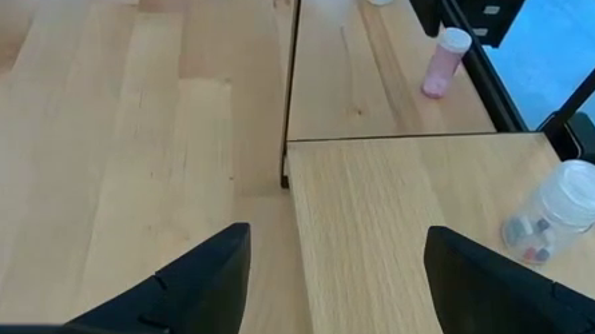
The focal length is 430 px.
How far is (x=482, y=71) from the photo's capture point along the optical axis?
43.5cm

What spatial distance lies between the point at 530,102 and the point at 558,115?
4.798ft

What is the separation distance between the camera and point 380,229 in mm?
262

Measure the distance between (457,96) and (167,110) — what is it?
26.8cm

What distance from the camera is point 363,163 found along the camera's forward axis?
291 millimetres

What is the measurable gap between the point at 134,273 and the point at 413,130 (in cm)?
25.2

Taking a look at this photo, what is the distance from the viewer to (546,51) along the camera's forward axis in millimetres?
1808

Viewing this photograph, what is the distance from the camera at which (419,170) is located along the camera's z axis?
0.292 meters

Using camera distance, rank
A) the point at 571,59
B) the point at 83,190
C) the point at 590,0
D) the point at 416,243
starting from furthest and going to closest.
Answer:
1. the point at 590,0
2. the point at 571,59
3. the point at 83,190
4. the point at 416,243

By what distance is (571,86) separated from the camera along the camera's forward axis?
167.2 centimetres

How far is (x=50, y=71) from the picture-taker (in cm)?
37.9

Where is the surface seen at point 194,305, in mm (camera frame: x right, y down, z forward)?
(-16, 21, 65)

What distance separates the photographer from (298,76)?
0.406 metres

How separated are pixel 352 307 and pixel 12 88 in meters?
0.331

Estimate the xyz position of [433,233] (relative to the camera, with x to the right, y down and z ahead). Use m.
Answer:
(0.032, 0.016, 0.101)

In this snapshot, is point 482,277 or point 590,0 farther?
point 590,0

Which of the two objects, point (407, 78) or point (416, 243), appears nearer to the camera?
point (416, 243)

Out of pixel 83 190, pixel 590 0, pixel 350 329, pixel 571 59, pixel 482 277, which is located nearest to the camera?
pixel 482 277

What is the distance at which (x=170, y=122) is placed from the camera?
0.357 metres

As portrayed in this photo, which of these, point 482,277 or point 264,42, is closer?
point 482,277

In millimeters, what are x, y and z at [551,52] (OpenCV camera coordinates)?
(1069, -481, 1804)

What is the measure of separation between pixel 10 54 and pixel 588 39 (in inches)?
87.17
